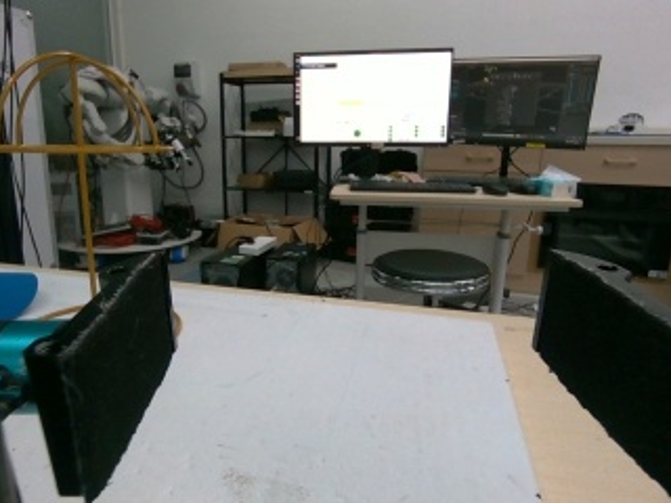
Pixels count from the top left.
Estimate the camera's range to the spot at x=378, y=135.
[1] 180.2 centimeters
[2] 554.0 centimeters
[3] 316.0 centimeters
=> 1
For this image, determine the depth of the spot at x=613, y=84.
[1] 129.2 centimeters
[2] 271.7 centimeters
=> 2
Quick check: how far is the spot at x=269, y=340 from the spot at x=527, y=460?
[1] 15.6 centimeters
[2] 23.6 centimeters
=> 2
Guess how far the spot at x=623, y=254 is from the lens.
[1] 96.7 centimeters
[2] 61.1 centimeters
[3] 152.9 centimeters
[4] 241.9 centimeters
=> 4
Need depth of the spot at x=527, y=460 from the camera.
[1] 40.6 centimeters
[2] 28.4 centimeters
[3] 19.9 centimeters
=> 2
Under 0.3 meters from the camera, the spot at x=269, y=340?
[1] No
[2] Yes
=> 1
